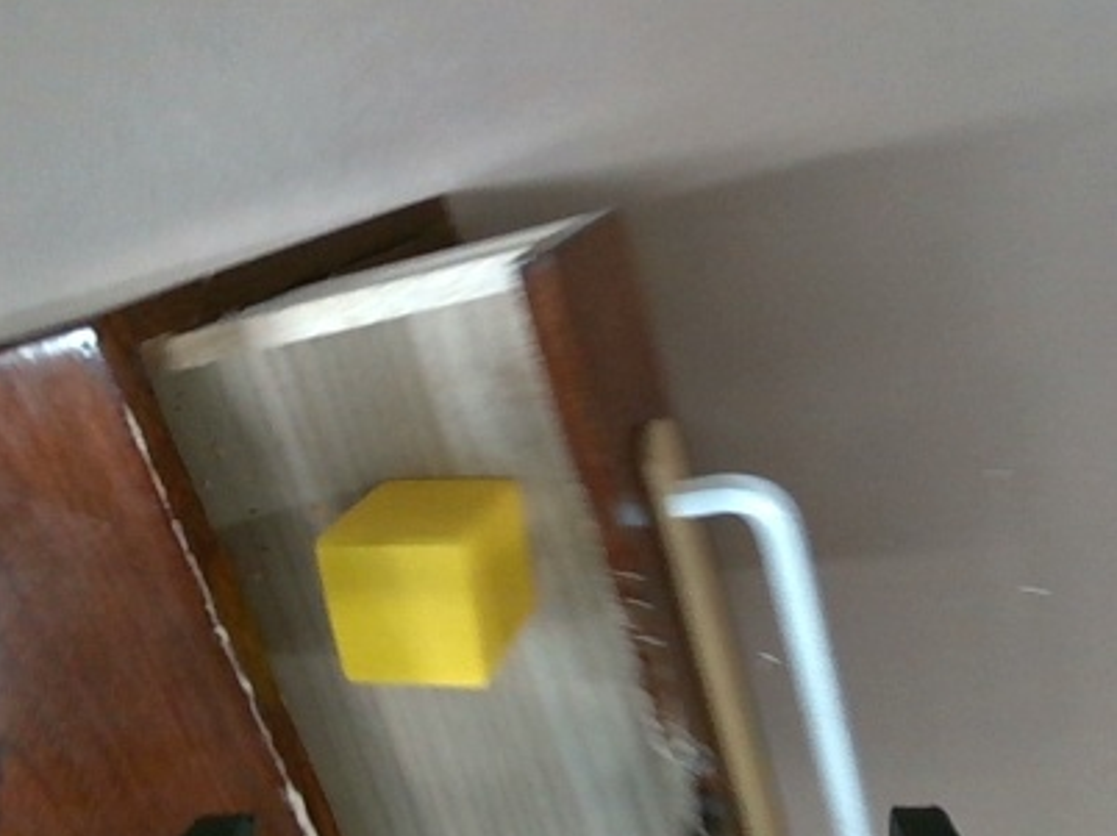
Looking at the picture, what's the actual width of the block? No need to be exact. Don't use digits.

six centimetres

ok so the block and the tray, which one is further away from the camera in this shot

the tray

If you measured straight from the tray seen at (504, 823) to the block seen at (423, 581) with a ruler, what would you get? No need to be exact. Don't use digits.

twelve centimetres

